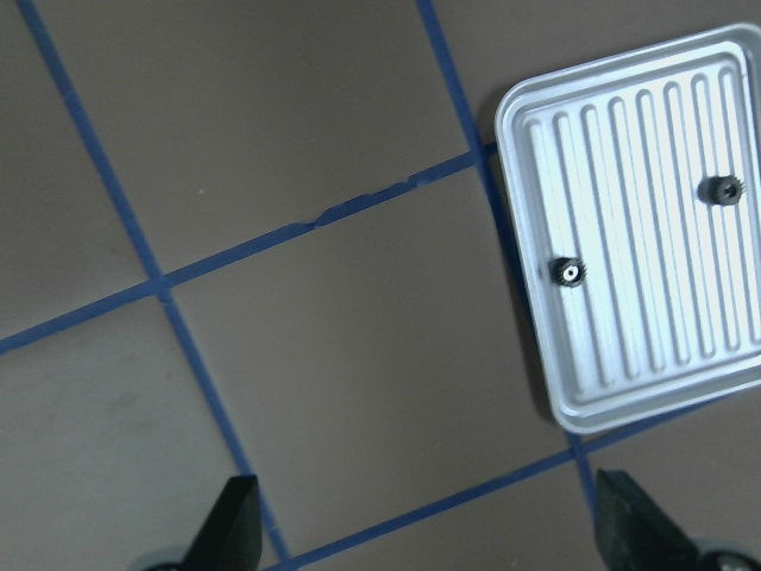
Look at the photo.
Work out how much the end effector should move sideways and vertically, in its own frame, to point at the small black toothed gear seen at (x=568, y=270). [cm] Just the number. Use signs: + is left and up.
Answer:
[-12, 4]
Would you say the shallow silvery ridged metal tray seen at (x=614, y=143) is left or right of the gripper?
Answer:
right
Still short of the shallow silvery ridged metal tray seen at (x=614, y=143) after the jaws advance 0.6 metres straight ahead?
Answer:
no
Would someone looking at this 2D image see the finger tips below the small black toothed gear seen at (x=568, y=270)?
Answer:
yes
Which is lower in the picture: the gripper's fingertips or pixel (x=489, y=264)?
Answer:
the gripper's fingertips
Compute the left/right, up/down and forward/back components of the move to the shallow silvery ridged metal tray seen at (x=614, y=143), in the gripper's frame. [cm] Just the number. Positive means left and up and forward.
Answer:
[-15, 14, 25]
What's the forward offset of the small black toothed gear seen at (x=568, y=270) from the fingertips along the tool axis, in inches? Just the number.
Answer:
10
